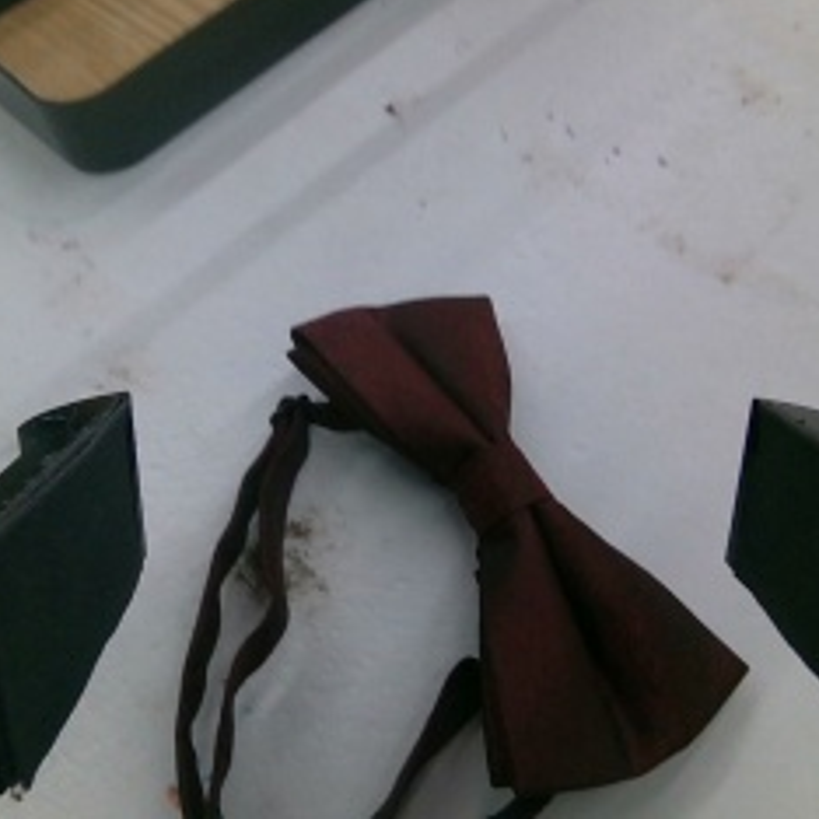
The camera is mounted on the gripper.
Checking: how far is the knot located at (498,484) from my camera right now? Roughly 16.5 centimetres.
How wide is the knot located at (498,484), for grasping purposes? Roughly 1.7 centimetres.
